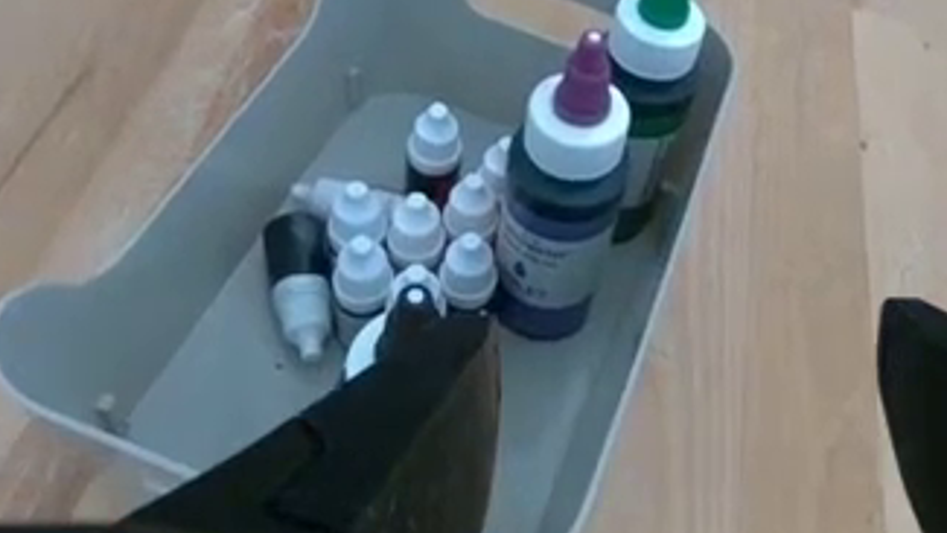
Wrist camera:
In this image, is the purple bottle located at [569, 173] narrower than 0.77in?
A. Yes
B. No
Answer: B
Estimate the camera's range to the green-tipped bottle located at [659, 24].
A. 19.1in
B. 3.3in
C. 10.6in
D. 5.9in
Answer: C
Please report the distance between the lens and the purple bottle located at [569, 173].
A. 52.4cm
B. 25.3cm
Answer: B
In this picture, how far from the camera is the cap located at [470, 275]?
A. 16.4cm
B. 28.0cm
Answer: B
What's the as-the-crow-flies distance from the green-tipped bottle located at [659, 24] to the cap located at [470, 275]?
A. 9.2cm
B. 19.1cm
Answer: A
